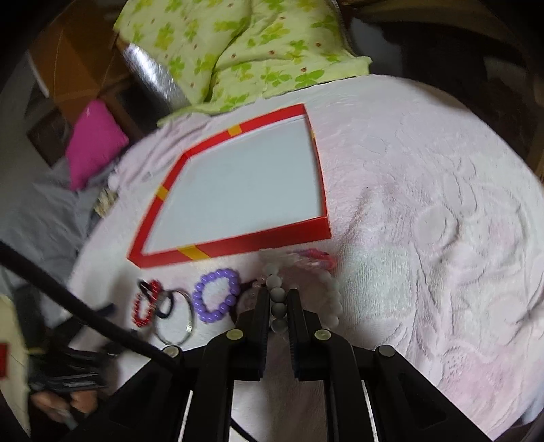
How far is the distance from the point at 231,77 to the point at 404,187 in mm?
787

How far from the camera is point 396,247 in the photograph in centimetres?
15.2

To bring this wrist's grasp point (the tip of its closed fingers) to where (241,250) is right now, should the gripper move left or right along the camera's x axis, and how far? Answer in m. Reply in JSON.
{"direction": "left", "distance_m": 0.033}

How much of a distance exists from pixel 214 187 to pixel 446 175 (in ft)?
0.998

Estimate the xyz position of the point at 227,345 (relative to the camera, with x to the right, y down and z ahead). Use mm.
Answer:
(-18, 40, 71)

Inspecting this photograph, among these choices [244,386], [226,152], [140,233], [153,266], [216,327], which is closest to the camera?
[244,386]

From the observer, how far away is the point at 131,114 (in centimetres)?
72.1

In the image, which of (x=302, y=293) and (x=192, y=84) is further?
(x=192, y=84)

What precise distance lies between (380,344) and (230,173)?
0.280m

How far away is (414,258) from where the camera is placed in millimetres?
140

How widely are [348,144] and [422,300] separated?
214 millimetres

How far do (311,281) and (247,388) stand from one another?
0.333 feet

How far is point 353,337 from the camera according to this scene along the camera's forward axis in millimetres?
127

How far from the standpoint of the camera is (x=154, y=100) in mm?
797

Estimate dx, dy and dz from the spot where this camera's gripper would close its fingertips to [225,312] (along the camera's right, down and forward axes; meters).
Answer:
(-0.045, 0.027, 0.042)

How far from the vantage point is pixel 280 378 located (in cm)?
12.8

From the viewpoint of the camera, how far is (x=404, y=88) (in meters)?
0.306

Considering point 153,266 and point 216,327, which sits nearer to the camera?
point 216,327

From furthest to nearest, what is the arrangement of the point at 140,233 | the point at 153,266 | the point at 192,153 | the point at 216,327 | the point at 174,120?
the point at 174,120 → the point at 192,153 → the point at 140,233 → the point at 153,266 → the point at 216,327

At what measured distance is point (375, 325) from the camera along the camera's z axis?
0.413ft

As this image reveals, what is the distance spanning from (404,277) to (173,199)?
34.9 centimetres

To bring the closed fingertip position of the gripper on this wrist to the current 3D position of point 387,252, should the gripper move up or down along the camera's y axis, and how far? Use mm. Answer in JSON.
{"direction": "up", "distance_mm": 26}

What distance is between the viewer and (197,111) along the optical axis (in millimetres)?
596

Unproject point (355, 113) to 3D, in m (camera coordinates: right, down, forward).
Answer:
(0.135, -0.216, 0.291)

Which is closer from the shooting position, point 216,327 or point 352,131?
point 216,327

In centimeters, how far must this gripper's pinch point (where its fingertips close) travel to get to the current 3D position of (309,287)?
4.0

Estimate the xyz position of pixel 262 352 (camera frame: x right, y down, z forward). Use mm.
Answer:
(-5, 43, 72)
